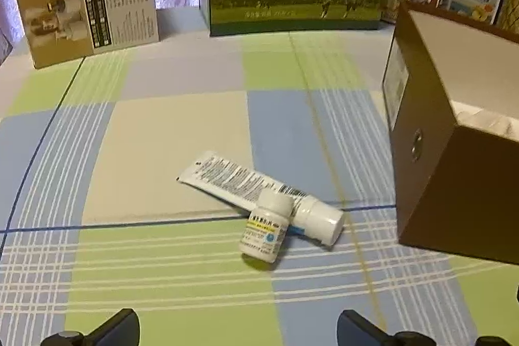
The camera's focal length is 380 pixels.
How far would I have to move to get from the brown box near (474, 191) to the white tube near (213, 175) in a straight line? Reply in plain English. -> Somewhere around 8.1 inches.
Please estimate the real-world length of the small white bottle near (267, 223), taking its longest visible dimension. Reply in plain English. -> About 1.9 inches.
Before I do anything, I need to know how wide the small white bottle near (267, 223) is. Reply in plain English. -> I'd estimate 1.1 inches.
